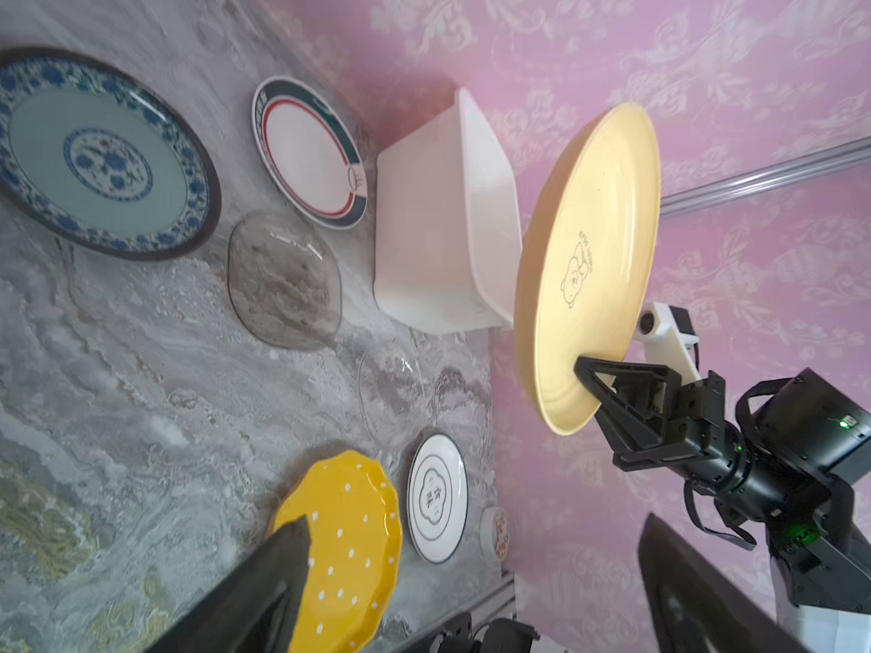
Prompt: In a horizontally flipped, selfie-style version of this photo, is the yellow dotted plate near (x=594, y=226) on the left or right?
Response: left

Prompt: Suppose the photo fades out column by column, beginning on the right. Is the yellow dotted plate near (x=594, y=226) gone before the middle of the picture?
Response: yes

